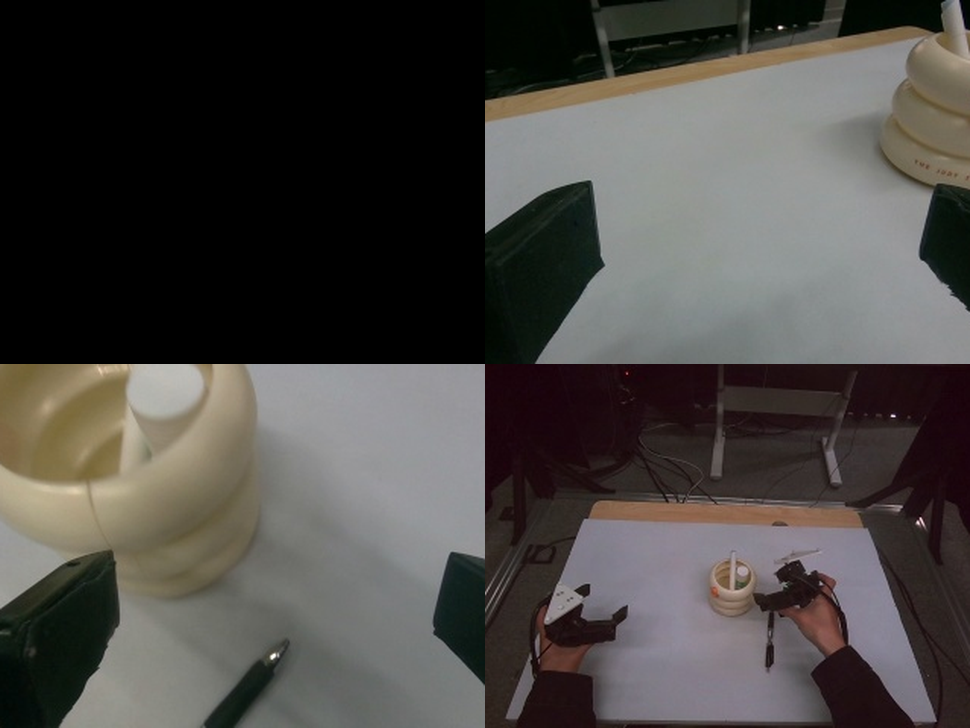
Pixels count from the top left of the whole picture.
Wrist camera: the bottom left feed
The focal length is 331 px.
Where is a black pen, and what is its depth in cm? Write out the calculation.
Position in the image: (247, 686)
Endpoints: (239, 679), (258, 695)
Size in pixels = sqrt((258 - 239)^2 + (695 - 679)^2) = 25 px
Physical size: about 1.1 cm
Distance = focal length * physical size / size in pixels = 331 * 1.1 / 25 = 14.6 cm
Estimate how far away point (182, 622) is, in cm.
17.5
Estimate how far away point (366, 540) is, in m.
0.186
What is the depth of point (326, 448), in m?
0.210
